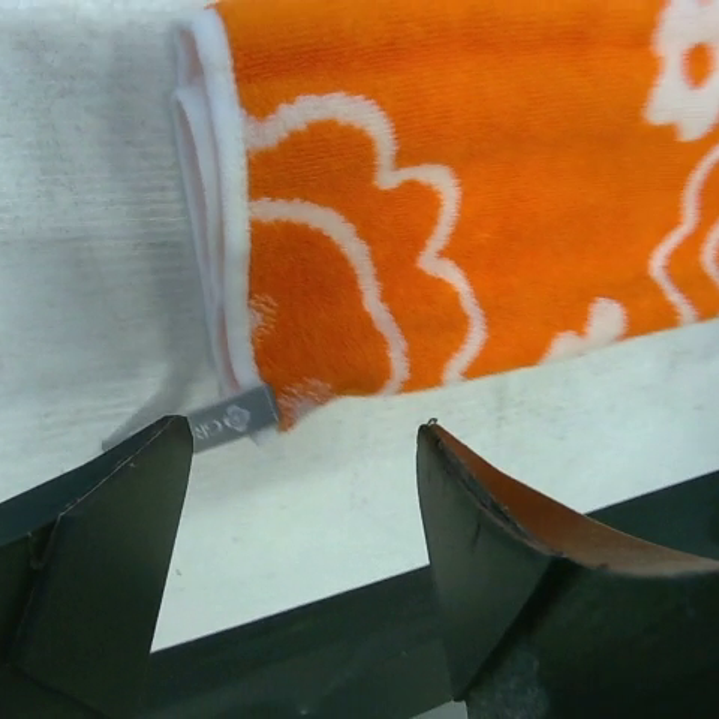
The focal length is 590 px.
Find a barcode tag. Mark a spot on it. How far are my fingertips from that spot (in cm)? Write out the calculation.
Where the fingertips would meet: pixel (300, 434), depth ~ 14.9 cm
Barcode tag: pixel (249, 412), depth ~ 16.8 cm
Ahead = object depth - fingertip depth = 16.8 - 14.9 = 1.9 cm
Right of the fingertips ~ -1.5 cm
Down from the fingertips ~ -0.4 cm
Total distance = sqrt(ahead**2 + right**2 + down**2) = sqrt(1.9**2 + (-1.5)**2 + (-0.4)**2) = 2.5 cm
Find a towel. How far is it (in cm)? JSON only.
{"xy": [445, 190], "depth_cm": 17.4}
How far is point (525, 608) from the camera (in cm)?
6.8
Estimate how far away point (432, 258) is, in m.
0.185
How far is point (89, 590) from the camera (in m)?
0.088
